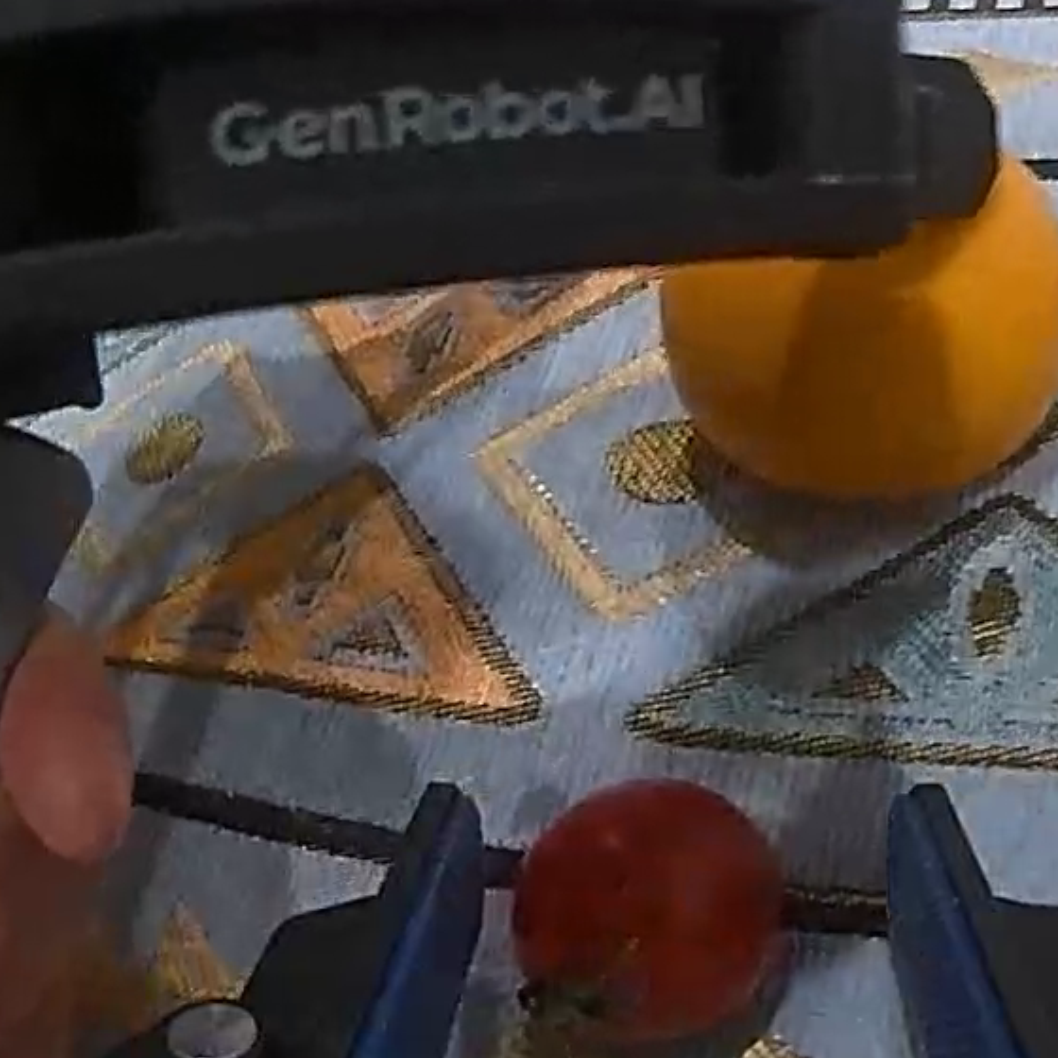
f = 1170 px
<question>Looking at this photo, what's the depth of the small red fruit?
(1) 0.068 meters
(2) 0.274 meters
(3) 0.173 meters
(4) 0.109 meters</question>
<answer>(4)</answer>
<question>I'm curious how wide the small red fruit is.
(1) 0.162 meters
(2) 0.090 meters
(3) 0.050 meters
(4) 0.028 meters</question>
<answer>(4)</answer>
